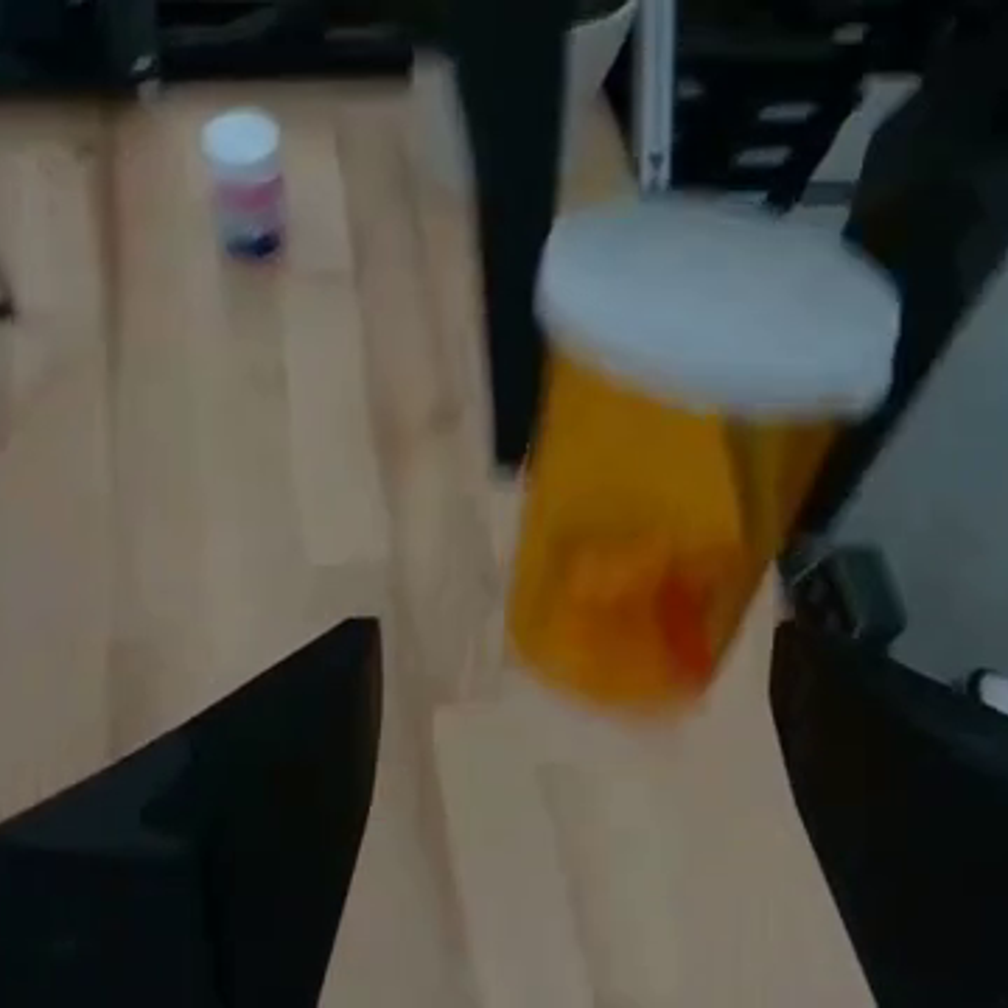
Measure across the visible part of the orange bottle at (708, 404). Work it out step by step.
Real span: about 7.4 cm
Endpoints: (681, 705), (727, 204)
Span in the image = sqrt((727 - 681)^2 + (705 - 204)^2) = 503 px
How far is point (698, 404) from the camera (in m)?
0.10
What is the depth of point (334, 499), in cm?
46.7
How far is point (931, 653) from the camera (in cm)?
144.4
